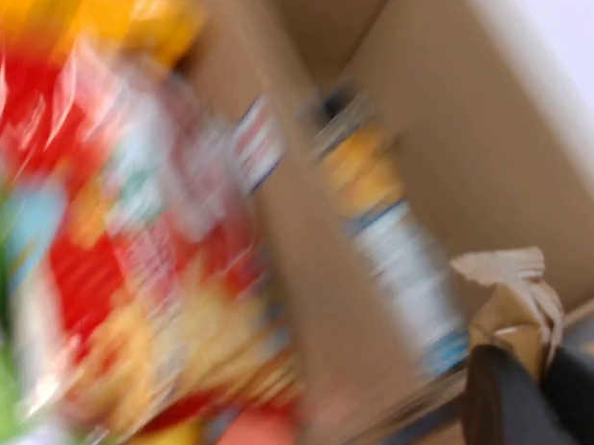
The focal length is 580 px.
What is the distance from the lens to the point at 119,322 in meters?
0.225

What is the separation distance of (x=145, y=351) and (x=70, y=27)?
20.4cm

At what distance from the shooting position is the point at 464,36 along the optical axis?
0.425m

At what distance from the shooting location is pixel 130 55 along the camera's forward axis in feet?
1.102

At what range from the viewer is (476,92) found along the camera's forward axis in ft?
1.394

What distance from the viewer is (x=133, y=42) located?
334mm

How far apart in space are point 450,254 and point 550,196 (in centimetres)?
10.1

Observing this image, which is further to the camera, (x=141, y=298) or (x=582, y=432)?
(x=141, y=298)

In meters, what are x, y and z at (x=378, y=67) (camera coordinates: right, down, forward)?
(0.070, -0.133, 0.501)

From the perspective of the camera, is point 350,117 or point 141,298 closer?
point 141,298

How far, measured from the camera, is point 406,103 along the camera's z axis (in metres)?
0.482

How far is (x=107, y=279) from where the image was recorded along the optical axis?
9.12 inches

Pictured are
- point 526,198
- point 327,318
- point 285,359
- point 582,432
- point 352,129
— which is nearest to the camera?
point 582,432

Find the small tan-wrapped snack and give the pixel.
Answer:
(515, 296)

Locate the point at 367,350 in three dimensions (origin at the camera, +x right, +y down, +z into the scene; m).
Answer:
(0.031, 0.057, 0.255)

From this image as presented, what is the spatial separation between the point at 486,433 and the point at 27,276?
196mm

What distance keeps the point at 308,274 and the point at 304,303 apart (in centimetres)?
1.7

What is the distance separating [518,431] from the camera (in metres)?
0.081
